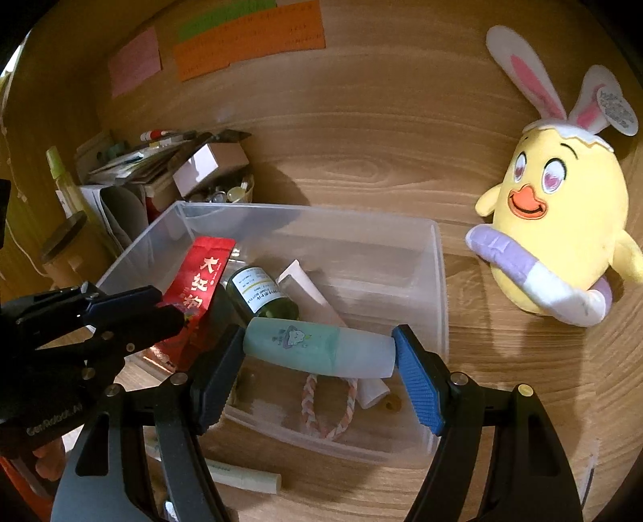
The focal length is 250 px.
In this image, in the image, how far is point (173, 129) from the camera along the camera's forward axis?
0.951ft

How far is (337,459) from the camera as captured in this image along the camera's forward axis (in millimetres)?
124

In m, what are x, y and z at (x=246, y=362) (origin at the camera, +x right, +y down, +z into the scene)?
(-0.057, 0.077, 0.183)

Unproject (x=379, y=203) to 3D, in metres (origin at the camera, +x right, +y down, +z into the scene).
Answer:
(0.079, -0.080, 0.301)

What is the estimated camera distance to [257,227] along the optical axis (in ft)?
0.727

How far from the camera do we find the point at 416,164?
253mm

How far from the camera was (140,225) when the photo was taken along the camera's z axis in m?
0.257

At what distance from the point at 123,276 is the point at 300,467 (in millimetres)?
213

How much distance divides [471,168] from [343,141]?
154 millimetres

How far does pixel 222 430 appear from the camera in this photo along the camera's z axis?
142 millimetres

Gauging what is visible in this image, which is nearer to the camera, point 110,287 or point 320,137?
point 110,287

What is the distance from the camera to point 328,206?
0.325 meters

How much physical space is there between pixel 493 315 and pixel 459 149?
0.179 m

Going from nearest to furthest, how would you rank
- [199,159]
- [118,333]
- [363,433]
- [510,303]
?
[118,333]
[363,433]
[510,303]
[199,159]

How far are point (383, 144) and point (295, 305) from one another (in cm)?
20.1

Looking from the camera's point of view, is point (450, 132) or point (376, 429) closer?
point (376, 429)

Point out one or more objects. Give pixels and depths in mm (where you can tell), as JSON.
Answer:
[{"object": "clear plastic bin", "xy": [438, 281]}, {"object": "red foil pouch", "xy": [197, 281], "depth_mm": 199}, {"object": "pale stick", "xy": [241, 478]}, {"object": "mint-green tube", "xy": [318, 351], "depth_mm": 105}, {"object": "yellow bunny-eared plush", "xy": [559, 233]}, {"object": "white tube", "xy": [310, 289], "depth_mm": 211}]

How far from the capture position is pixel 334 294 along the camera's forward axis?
226 mm
